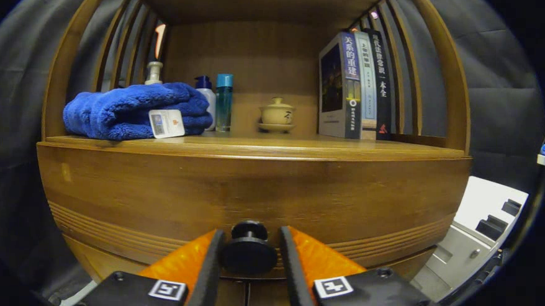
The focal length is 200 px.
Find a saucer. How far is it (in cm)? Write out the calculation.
Pixel: (274, 127)
Opposite edges: (259, 127), (291, 128)
Apparent span = √((291 - 259)² + (128 - 127)²) = 32 px
Real span ≈ 7.4 cm
Distance = focal length · real span / apparent span = 200 · 7.4 / 32 = 46.2 cm
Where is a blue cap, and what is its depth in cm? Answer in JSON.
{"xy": [224, 77], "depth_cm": 43.1}
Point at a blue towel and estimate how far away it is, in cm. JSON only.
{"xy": [102, 115], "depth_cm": 14.4}
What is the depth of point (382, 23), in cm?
29.0
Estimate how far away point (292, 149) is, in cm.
16.9
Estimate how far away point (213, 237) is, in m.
0.132
